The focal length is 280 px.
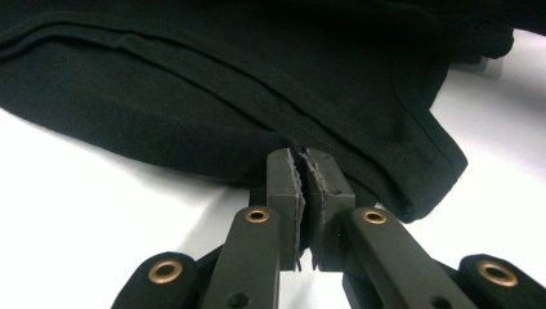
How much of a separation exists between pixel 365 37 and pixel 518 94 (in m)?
0.118

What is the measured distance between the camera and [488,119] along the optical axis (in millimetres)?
182

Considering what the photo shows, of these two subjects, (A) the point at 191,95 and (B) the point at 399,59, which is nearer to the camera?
(A) the point at 191,95

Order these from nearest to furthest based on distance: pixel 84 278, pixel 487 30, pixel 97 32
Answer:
1. pixel 84 278
2. pixel 97 32
3. pixel 487 30

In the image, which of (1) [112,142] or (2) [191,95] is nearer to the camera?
(1) [112,142]

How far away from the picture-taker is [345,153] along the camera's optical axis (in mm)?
143

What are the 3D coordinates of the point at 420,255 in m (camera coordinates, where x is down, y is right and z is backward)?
(0.021, 0.031, -0.058)

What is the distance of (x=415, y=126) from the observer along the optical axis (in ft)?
0.493

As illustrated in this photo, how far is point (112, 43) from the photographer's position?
167 mm

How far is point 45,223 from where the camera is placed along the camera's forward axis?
0.378 ft

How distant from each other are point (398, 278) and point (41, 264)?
5.01 inches

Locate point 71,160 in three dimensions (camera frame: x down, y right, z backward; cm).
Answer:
(0.3, -9.5, -13.1)

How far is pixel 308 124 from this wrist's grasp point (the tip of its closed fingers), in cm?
4.5

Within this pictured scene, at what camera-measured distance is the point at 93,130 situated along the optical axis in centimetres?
12.3

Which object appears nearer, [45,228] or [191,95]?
[45,228]

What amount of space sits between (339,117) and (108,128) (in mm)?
112

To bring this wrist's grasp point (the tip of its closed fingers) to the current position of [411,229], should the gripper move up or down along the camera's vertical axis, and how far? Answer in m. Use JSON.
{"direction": "down", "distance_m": 0.029}

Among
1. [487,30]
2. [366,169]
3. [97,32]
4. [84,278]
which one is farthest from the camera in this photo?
[487,30]

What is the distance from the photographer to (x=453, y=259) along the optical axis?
0.129 m

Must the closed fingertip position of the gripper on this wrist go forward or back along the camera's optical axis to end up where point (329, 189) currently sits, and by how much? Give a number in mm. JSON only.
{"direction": "back", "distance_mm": 35}

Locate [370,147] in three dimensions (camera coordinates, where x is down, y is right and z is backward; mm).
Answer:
(-4, 49, -142)

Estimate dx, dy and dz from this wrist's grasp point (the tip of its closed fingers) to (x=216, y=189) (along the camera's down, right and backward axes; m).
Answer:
(0.008, -0.034, -0.007)

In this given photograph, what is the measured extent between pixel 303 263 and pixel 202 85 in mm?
104

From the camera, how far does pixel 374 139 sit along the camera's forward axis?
14.5 cm

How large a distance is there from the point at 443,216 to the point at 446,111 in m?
0.077

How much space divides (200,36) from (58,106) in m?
0.087

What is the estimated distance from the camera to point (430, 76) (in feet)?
0.611
